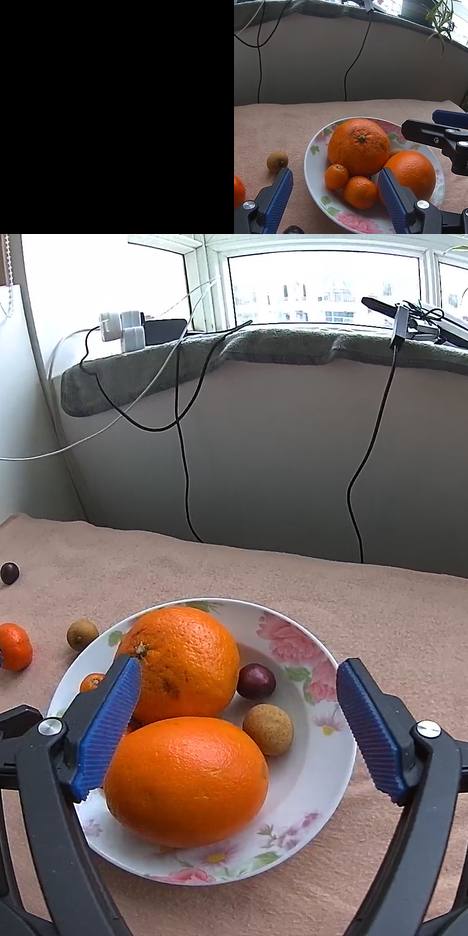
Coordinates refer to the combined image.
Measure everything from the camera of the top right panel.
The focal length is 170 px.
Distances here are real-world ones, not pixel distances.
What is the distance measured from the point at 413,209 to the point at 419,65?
56.4cm

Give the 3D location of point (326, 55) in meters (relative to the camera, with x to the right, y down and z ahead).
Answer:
(-0.059, -0.156, 0.418)

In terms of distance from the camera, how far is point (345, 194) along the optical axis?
0.160m

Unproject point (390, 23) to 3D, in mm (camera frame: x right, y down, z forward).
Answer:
(115, -261, 423)

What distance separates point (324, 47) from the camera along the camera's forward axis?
1.324 feet

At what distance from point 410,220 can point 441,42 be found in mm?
624

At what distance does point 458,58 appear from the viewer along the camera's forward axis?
59.2 centimetres

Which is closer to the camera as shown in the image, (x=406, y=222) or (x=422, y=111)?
(x=406, y=222)

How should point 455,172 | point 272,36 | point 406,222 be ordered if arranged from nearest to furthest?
point 406,222
point 455,172
point 272,36

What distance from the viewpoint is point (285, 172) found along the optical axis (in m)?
0.107

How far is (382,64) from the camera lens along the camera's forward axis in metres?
0.492

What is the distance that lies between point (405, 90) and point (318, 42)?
1.125 ft

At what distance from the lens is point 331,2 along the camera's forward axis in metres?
0.356

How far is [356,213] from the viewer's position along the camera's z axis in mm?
154

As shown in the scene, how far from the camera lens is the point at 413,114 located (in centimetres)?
36.9

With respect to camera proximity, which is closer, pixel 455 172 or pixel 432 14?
pixel 455 172

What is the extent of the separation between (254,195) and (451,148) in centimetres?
19.6
